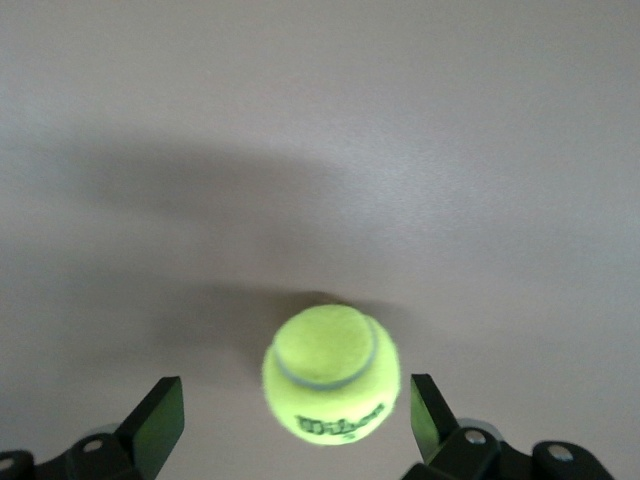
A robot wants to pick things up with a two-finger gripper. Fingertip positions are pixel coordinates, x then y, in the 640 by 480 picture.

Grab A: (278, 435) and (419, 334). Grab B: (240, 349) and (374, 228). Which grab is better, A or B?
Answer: A

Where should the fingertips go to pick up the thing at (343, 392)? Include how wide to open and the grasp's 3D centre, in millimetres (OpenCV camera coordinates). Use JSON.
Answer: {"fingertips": [[244, 378], [413, 347]], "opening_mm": 87, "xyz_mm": [4, 62, 196]}

